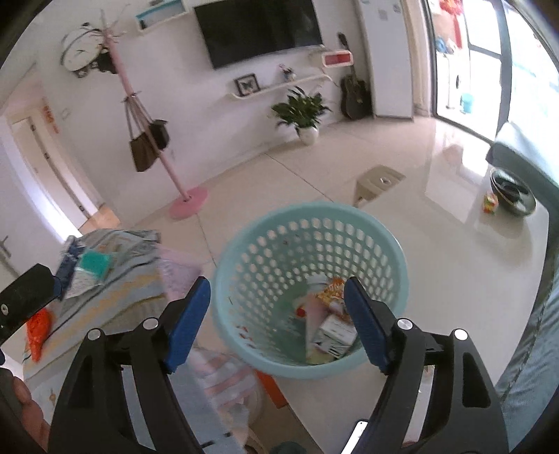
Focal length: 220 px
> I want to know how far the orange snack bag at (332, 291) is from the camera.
about 375 mm
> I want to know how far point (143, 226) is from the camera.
about 1638 mm
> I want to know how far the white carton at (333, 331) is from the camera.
about 291 mm
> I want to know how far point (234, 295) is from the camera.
about 310 mm
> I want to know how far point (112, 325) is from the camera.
about 172 mm
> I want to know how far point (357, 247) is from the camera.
about 345 mm
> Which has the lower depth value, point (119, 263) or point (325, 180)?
point (119, 263)
